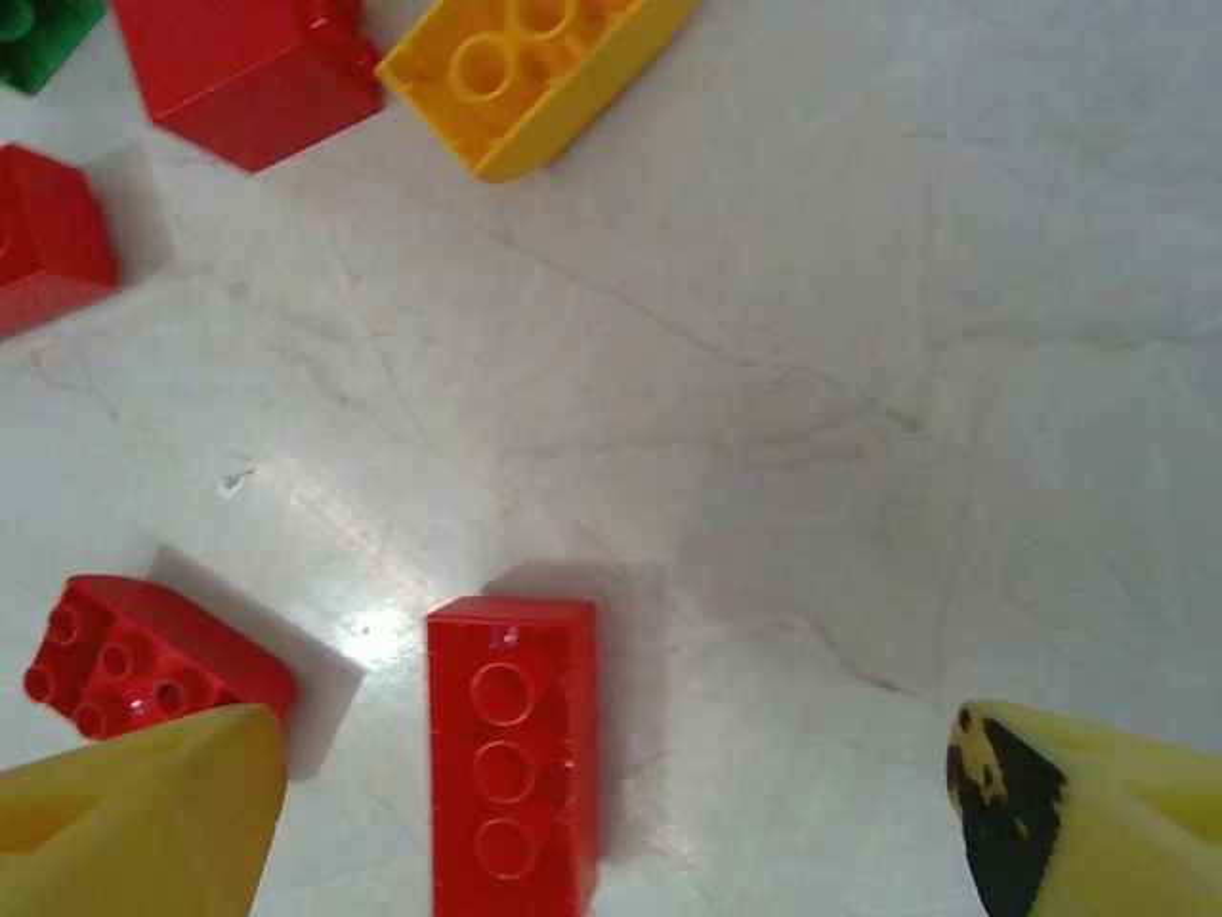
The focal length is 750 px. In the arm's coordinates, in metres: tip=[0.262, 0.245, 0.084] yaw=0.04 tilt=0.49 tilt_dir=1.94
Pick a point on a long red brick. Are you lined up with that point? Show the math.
Long red brick: pixel (510, 755)
Spot straight below the gripper: (670, 622)
Gap right in the picture ≈ -0.031 m
Gap up in the picture ≈ -0.024 m
Picture right, in the arm's axes = (cos(yaw), sin(yaw)) = (cos(0.04), sin(0.04)) = (0.999, 0.040)
Picture up, in the arm's axes = (-sin(yaw), cos(yaw)) = (-0.040, 0.999)
Move = gap right × picture right + gap up × picture up = -0.031 × (0.999, 0.040) + (-0.024) × (-0.040, 0.999) = (-0.030, -0.025) m
Target = tip + move = (0.262, 0.245) + (-0.030, -0.025) = (0.232, 0.220) m
Length of the move = √((-0.030)² + (-0.025)²) = 0.039 m
Lined up (within 0.02 m)? 0.039 ≥ 0.02, so no
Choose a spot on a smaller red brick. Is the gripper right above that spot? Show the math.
Smaller red brick: pixel (144, 660)
Spot straight below the gripper: (670, 622)
Gap right in the picture ≈ -0.120 m
Gap up in the picture ≈ -0.009 m
Picture right, in the arm's axes = (cos(yaw), sin(yaw)) = (cos(0.04), sin(0.04)) = (0.999, 0.040)
Picture up, in the arm's axes = (-sin(yaw), cos(yaw)) = (-0.040, 0.999)
Move = gap right × picture right + gap up × picture up = -0.120 × (0.999, 0.040) + (-0.009) × (-0.040, 0.999) = (-0.120, -0.014) m
Target = tip + move = (0.262, 0.245) + (-0.120, -0.014) = (0.142, 0.231) m
Length of the move = √((-0.120)² + (-0.014)²) = 0.121 m
Lined up (within 0.02 m)? 0.121 ≥ 0.02, so no
